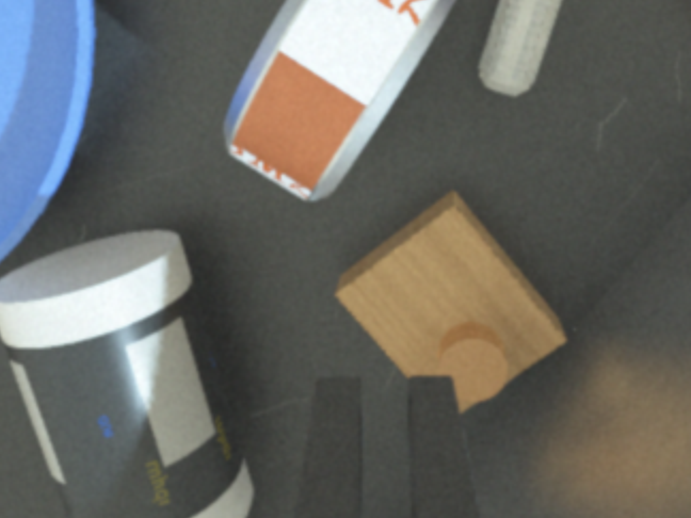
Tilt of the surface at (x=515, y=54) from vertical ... 84°
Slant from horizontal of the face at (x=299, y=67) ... 5°
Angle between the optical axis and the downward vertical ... 21°
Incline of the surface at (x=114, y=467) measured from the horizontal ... 7°
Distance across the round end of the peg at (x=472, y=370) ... 2.4 cm
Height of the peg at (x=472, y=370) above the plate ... 1.4 cm
